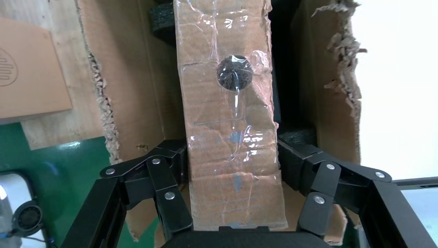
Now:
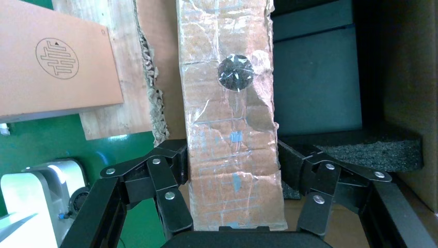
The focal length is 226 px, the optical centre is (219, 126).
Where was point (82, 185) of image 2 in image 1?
[28, 199]
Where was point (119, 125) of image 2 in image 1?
[68, 132]
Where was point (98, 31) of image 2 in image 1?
[39, 35]
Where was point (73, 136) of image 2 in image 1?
[14, 147]
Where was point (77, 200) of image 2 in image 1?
[22, 216]
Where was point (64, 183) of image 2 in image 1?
[5, 199]
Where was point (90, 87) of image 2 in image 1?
[33, 93]
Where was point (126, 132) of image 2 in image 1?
[77, 138]
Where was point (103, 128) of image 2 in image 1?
[51, 136]
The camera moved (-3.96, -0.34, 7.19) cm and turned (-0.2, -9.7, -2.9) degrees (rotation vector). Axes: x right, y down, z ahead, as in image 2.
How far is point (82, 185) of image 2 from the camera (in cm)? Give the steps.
Match in image 1: (28, 199)
Lens distortion: small
With the camera's turn undone = (28, 199) rotated by (0.2, 9.7, 2.9) degrees = (83, 182)
Disparity in y = 182 - 185 = -3 px, too small to triangulate
Depth ≈ 164.4 cm
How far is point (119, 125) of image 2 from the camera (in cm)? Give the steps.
Match in image 1: (68, 132)
Lens distortion: small
With the camera's turn undone = (68, 132) rotated by (0.2, 9.7, 2.9) degrees = (118, 125)
Disparity in x = 118 - 119 = -1 px, too small to triangulate
Depth ≈ 125.8 cm
